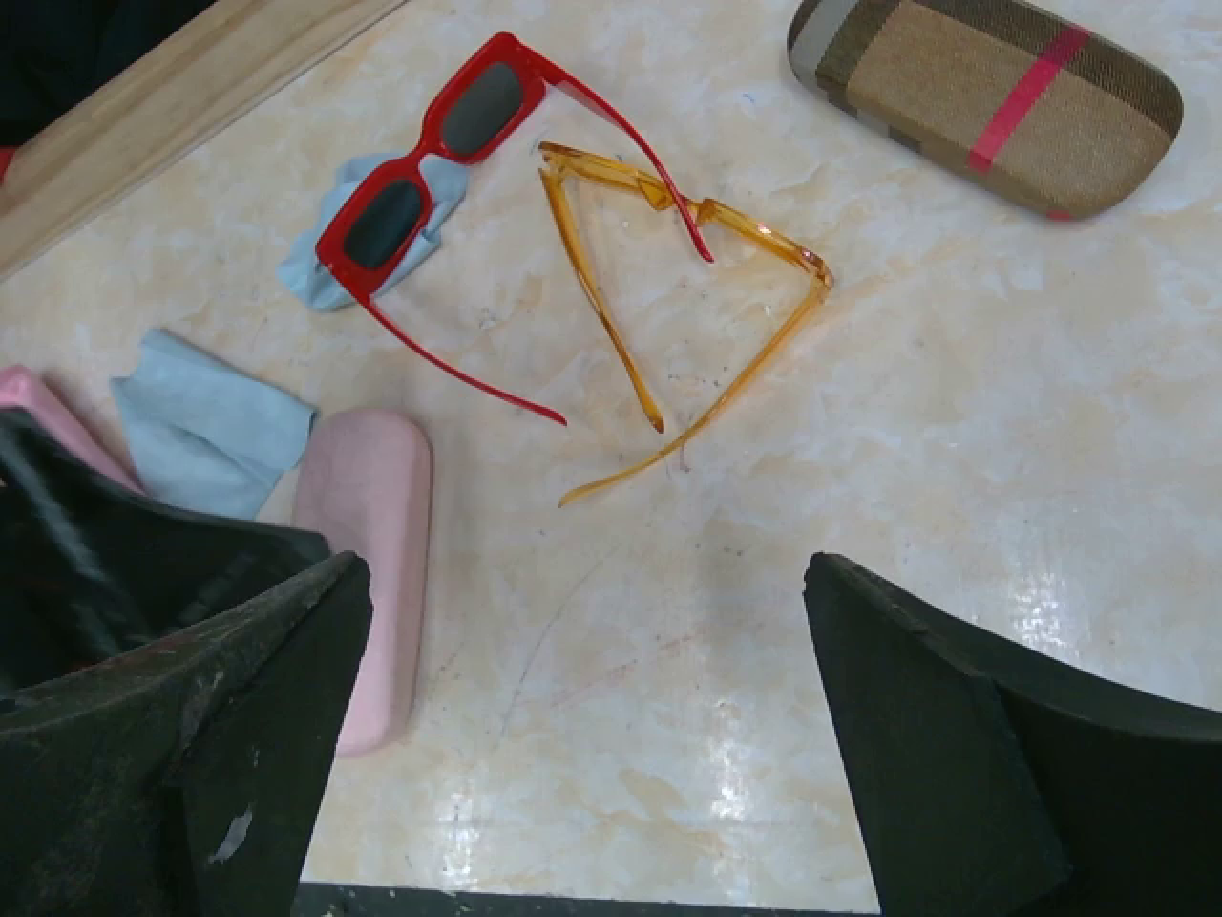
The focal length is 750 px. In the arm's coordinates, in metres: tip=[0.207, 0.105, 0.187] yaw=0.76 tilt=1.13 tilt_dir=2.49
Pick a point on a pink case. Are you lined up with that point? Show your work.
Pink case: pixel (367, 467)
Going straight down, the gripper lands at: (731, 606)
Offset right in the picture ≈ -0.159 m
Offset up in the picture ≈ 0.063 m
Picture right, in the arm's axes = (cos(yaw), sin(yaw)) = (cos(0.76), sin(0.76)) = (0.725, 0.689)
Picture up, in the arm's axes = (-sin(yaw), cos(yaw)) = (-0.689, 0.725)
Move = offset right × picture right + offset up × picture up = -0.159 × (0.725, 0.689) + 0.063 × (-0.689, 0.725) = (-0.159, -0.064) m
Goal = tip + move = (0.207, 0.105) + (-0.159, -0.064) = (0.048, 0.041) m
Length of the move = √((-0.159)² + (-0.064)²) = 0.171 m
Lined up (within 0.02 m)? 0.171 ≥ 0.02, so no
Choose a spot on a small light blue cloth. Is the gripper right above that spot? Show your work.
Small light blue cloth: pixel (214, 434)
Going straight down, the gripper lands at: (731, 606)
Offset right in the picture ≈ -0.283 m
Offset up in the picture ≈ 0.097 m
Picture right, in the arm's axes = (cos(yaw), sin(yaw)) = (cos(0.76), sin(0.76)) = (0.725, 0.689)
Picture up, in the arm's axes = (-sin(yaw), cos(yaw)) = (-0.689, 0.725)
Move = offset right × picture right + offset up × picture up = -0.283 × (0.725, 0.689) + 0.097 × (-0.689, 0.725) = (-0.272, -0.125) m
Goal = tip + move = (0.207, 0.105) + (-0.272, -0.125) = (-0.065, -0.020) m
Length of the move = √((-0.272)² + (-0.125)²) = 0.299 m
Lined up (within 0.02 m)? 0.299 ≥ 0.02, so no
